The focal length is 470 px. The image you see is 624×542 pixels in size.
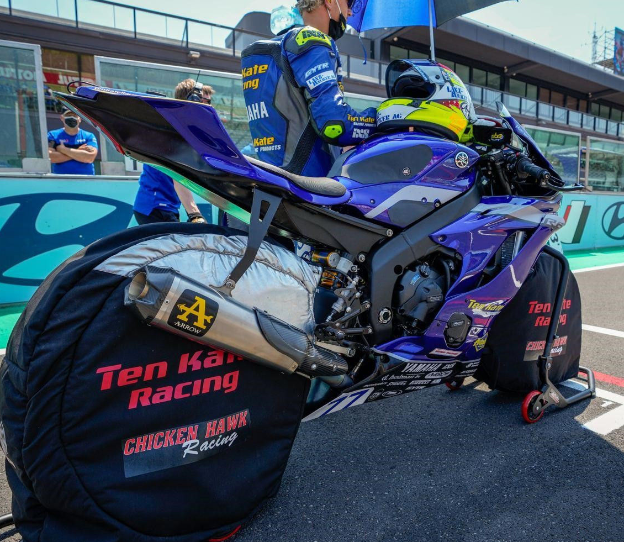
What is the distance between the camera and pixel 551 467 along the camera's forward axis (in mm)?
2095

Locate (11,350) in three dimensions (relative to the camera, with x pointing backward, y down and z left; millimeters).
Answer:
(-1445, 239, 903)

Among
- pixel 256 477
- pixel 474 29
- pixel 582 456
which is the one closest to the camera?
pixel 256 477

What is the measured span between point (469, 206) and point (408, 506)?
1298 mm

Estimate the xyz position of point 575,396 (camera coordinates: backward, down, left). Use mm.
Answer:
(-2713, 728, -1531)

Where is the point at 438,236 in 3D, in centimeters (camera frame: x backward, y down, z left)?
(-201, -15, -54)

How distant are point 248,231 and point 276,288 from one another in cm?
26

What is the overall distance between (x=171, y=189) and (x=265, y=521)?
2.70m

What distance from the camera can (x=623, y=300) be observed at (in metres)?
5.53

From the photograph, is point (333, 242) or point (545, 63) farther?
point (545, 63)

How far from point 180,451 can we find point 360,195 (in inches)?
44.2

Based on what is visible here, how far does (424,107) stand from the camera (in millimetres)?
2117

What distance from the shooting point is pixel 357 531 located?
5.58 ft

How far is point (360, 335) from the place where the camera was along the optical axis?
1.90 m

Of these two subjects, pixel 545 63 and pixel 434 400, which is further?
pixel 545 63

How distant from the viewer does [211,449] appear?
1534 mm

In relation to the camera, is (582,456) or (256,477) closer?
(256,477)

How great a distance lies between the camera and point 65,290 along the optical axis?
1.37 meters

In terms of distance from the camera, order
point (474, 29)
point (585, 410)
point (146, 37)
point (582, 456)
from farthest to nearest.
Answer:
point (474, 29), point (146, 37), point (585, 410), point (582, 456)

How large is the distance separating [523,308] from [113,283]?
2092 millimetres

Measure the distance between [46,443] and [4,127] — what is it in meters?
5.05

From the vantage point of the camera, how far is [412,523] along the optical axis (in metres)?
1.74

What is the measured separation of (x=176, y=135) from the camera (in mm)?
1484
